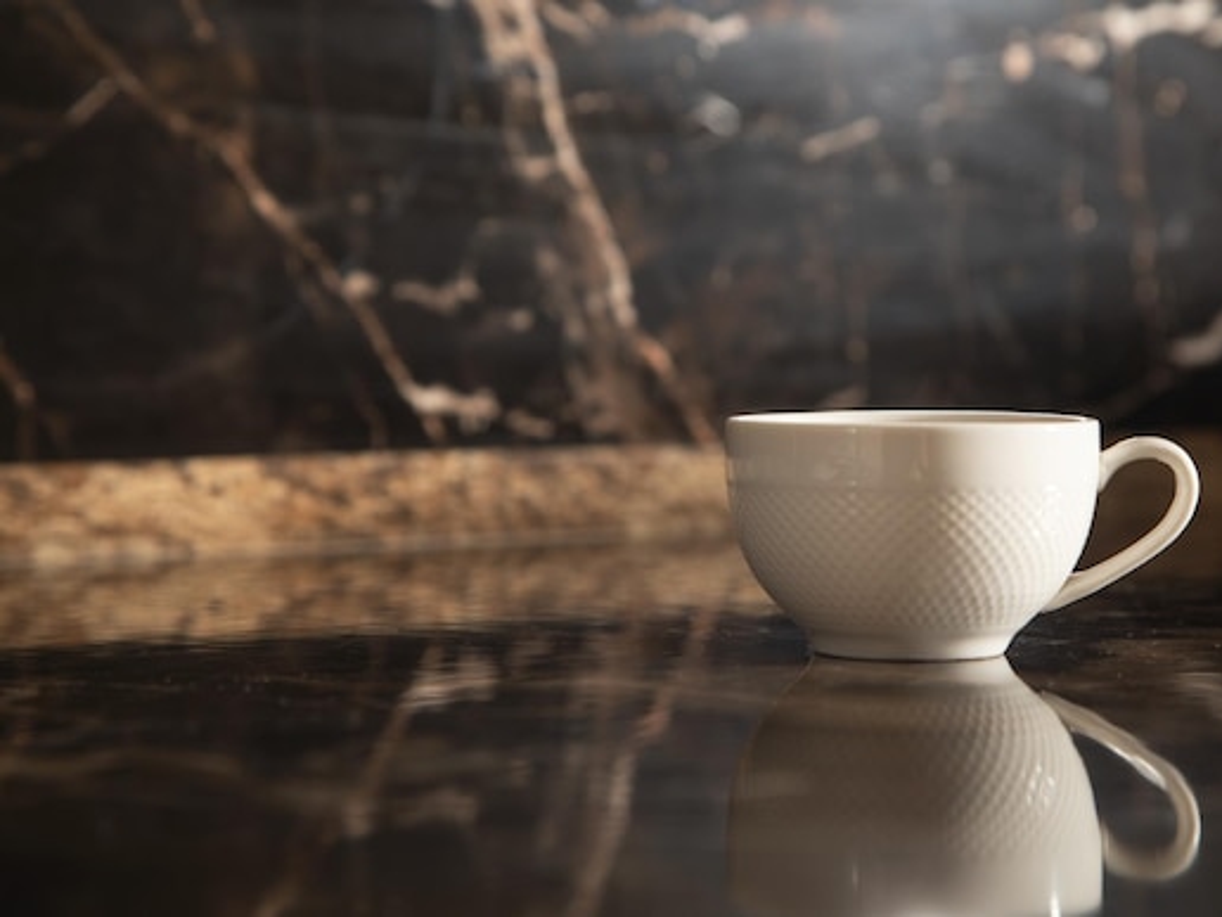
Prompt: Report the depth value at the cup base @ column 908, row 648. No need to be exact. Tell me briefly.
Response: 29 inches, roughly.

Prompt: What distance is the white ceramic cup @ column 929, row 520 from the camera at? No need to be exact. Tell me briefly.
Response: Looks like 28 inches.

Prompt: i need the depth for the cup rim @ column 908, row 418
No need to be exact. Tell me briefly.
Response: 30 inches from the camera.

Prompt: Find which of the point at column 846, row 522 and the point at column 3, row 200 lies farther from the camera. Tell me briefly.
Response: The point at column 3, row 200, I'd say.

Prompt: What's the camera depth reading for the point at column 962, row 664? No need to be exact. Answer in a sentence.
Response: The point at column 962, row 664 sits about 29 inches away.

